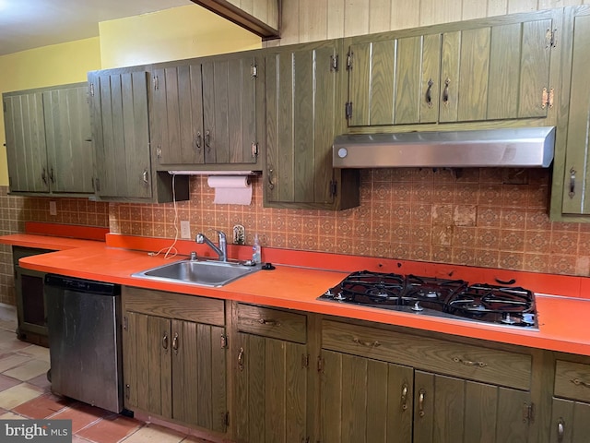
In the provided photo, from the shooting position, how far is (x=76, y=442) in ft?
7.82

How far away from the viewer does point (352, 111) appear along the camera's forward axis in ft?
6.98

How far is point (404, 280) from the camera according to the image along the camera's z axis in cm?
223

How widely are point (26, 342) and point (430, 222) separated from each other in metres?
3.72

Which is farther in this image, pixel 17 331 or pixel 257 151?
pixel 17 331

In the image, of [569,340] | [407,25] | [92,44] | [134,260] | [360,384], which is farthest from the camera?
[92,44]

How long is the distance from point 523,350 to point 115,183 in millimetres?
2602

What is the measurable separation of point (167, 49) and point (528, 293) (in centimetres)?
271

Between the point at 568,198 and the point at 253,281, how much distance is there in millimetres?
1556

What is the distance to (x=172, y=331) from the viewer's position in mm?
2363

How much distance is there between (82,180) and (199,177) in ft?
3.84

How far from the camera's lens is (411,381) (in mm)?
1807

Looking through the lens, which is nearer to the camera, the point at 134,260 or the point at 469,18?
the point at 469,18

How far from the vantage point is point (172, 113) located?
8.64 ft

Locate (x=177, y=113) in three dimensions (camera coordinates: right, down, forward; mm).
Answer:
(-744, -680, 2617)

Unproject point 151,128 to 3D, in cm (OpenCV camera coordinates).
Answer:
(-94, -61, 271)

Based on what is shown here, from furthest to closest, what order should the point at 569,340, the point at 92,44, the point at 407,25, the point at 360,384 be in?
the point at 92,44 → the point at 407,25 → the point at 360,384 → the point at 569,340

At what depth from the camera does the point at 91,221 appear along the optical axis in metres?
3.79

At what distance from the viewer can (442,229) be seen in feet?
7.44

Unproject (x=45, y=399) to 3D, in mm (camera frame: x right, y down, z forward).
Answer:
(-1720, 1224, 2850)

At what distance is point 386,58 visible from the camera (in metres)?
2.04

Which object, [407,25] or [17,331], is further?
[17,331]

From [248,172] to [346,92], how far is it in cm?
75
